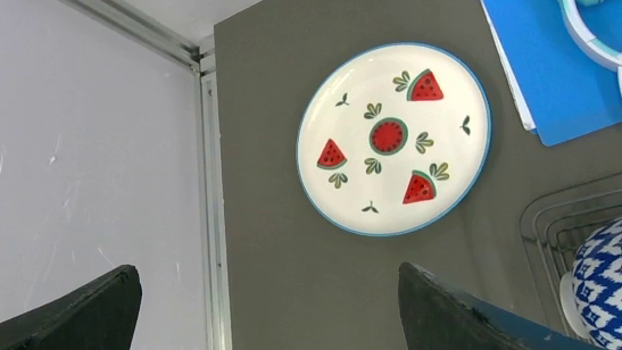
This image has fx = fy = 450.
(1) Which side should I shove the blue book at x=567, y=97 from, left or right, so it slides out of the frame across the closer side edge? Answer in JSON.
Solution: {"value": "left"}
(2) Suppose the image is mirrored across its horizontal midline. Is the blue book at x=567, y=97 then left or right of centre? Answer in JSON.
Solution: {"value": "right"}
